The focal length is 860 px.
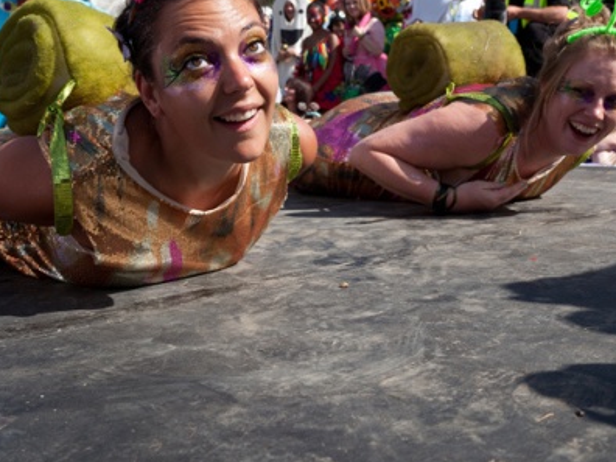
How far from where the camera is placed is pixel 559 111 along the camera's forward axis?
300cm

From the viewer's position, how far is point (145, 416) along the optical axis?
1358 millimetres

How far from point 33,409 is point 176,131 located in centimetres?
77

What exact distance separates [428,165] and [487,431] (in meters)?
2.17

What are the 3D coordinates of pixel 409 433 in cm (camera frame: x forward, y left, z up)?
(126, -15, -29)

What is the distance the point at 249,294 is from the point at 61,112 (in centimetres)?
63

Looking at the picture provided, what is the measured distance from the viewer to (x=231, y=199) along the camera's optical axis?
222 centimetres

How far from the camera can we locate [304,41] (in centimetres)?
971

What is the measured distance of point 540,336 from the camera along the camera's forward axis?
5.53ft

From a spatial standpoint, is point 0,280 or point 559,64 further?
point 559,64

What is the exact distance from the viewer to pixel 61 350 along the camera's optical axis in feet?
5.62

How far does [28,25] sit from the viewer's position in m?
2.06

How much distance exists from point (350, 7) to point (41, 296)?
6.70 metres

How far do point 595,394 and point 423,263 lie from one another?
104 centimetres

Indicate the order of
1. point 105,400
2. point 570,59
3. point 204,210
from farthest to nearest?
1. point 570,59
2. point 204,210
3. point 105,400

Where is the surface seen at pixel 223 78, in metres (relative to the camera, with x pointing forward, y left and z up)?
(1.89, 0.19, 0.34)

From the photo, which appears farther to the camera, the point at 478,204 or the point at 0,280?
the point at 478,204

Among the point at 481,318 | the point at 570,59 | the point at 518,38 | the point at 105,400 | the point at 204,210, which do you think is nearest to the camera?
the point at 105,400

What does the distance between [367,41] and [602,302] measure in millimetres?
6777

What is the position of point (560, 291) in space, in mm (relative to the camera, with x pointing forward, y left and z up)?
(2021, -591, -141)

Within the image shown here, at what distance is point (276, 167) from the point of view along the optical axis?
232cm

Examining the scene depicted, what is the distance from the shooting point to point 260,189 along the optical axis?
90.4 inches

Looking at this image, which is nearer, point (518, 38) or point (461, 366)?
point (461, 366)
